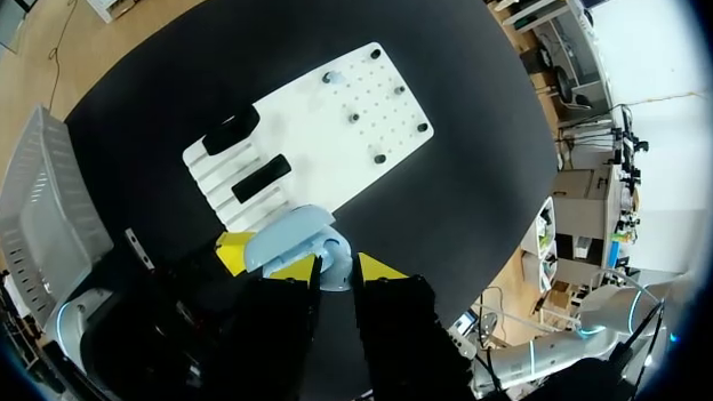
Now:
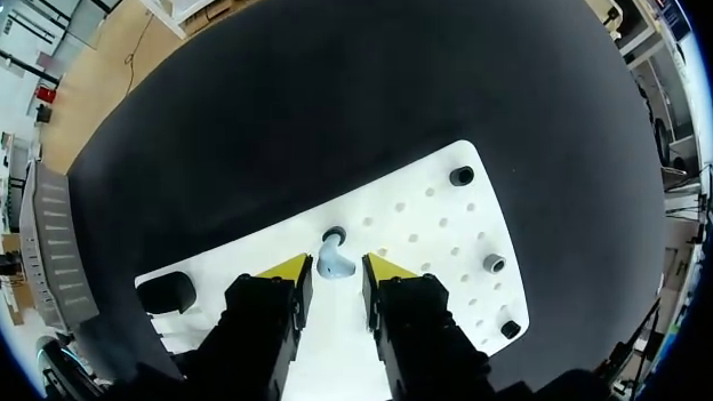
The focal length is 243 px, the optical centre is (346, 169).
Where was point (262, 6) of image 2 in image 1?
out of view
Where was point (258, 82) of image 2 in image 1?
[275, 19]
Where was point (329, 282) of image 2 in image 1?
[328, 100]
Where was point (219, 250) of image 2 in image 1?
[266, 96]
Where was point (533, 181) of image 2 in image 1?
[412, 61]
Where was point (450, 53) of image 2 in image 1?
[366, 9]
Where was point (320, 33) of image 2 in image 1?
out of view
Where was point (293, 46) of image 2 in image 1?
[290, 3]
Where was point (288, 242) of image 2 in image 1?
[305, 84]
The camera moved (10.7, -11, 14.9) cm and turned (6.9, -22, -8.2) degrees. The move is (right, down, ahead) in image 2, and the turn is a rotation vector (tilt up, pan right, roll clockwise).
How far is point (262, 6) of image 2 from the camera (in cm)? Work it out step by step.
Same point in image 1: out of view, so can't triangulate
Depth ≈ 17.0 cm
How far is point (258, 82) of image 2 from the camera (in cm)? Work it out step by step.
Same point in image 1: (275, 19)
Lens distortion: too large to triangulate
Depth ≈ 15.8 cm
